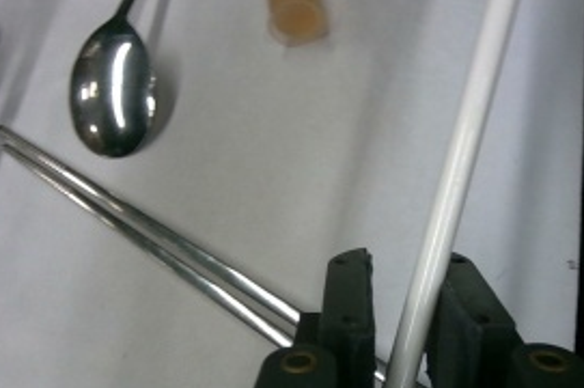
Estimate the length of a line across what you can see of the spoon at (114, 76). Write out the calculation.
True size ≈ 3.1 cm
Edge pixels: (72, 81), (153, 73)
Size in pixels = √((153 − 72)² + (81 − 73)²) = 81 px
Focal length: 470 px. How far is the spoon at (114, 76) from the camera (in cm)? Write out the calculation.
Distance from the camera = focal length × true size ÷ size in pixels = 470 × 3.1 ÷ 81 = 18.0 cm
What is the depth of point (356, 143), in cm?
16.8
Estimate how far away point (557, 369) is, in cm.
6.8
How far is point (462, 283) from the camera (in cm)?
8.9
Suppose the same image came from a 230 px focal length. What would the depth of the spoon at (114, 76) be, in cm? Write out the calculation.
Distance from the camera = focal length × true size ÷ size in pixels = 230 × 3.1 ÷ 81 = 8.8 cm
